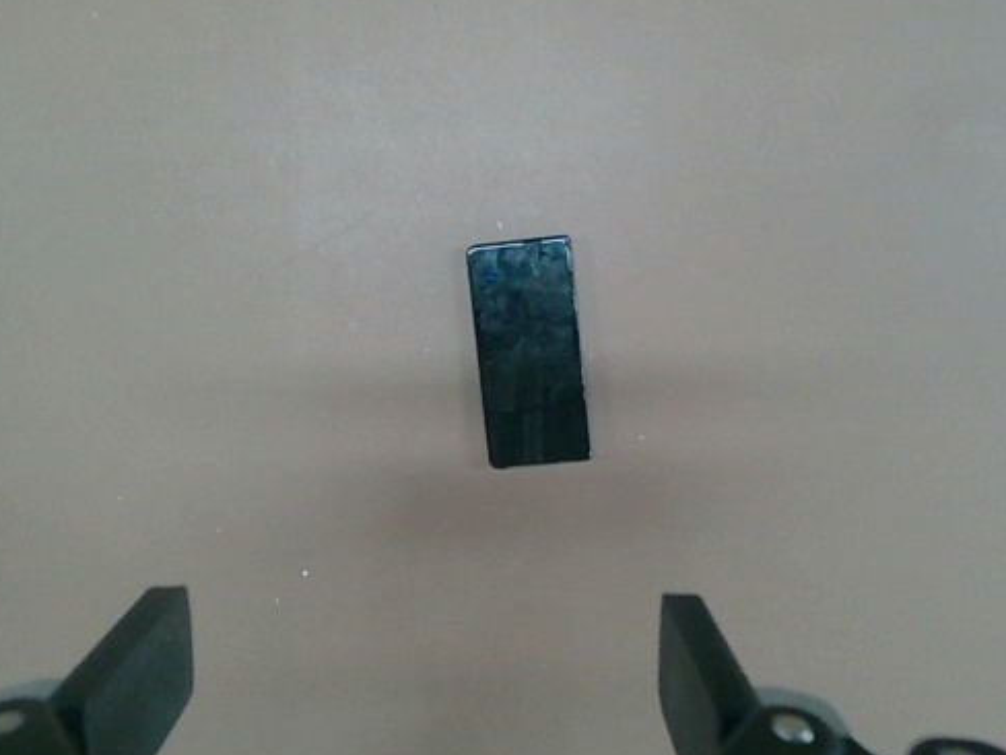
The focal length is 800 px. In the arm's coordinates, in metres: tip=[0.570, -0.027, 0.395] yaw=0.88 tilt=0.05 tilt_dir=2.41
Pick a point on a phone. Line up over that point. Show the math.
Phone: pixel (524, 291)
Going straight down, the gripper lands at: (463, 366)
Gap right in the picture ≈ 0.043 m
Gap up in the picture ≈ 0.052 m
Picture right, in the arm's axes = (cos(yaw), sin(yaw)) = (cos(0.88), sin(0.88)) = (0.637, 0.771)
Picture up, in the arm's axes = (-sin(yaw), cos(yaw)) = (-0.771, 0.637)
Move = gap right × picture right + gap up × picture up = 0.043 × (0.637, 0.771) + 0.052 × (-0.771, 0.637) = (-0.013, 0.066) m
Goal = tip + move = (0.570, -0.027) + (-0.013, 0.066) = (0.557, 0.039) m
Distance to move = √((-0.013)² + 0.066²) = 0.067 m
Already lined up (within 0.02 m)? 0.067 ≥ 0.02, so no
